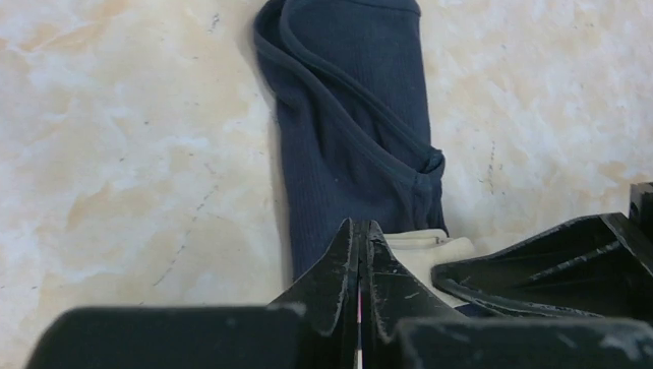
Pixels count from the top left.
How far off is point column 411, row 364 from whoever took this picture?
Roughly 3.2 centimeters.
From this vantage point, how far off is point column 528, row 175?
I'd say 26.6 centimeters.
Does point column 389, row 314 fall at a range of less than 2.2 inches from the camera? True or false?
False.
